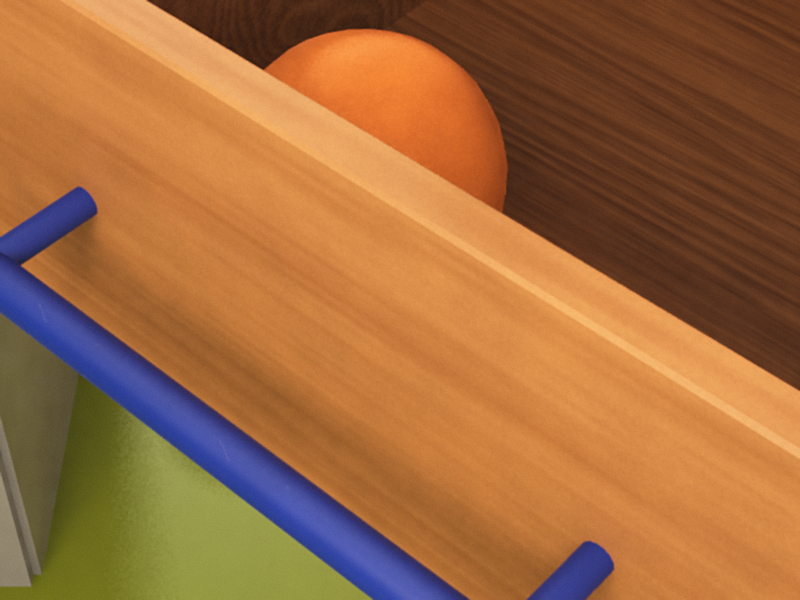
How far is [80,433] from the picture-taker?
2.563ft

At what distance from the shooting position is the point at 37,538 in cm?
71.7

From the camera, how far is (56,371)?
0.753m

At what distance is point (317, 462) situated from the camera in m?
0.381

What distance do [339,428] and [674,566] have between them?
90 millimetres

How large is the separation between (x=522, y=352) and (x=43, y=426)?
466 millimetres

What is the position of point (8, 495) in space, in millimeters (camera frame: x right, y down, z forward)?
(-160, 80, 678)

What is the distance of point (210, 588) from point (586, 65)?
12.50 inches

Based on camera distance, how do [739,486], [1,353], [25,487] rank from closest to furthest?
[739,486] → [1,353] → [25,487]

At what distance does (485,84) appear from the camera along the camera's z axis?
51.1 centimetres

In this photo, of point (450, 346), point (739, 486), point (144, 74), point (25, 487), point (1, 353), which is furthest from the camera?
point (25, 487)

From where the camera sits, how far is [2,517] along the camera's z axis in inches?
27.00

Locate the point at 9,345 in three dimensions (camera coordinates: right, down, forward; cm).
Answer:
(-15.5, 1.8, 66.2)

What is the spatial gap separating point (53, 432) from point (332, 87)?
394mm

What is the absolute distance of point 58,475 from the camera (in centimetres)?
76.0

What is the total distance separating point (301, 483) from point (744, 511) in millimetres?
90

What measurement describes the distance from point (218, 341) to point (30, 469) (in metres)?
0.346

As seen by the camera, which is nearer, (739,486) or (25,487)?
(739,486)

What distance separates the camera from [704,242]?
0.464 metres

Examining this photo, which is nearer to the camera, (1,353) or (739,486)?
(739,486)

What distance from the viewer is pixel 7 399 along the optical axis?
25.97 inches

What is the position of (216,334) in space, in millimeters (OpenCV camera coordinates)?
(-42, 8, 380)

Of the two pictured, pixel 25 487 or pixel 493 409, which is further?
pixel 25 487
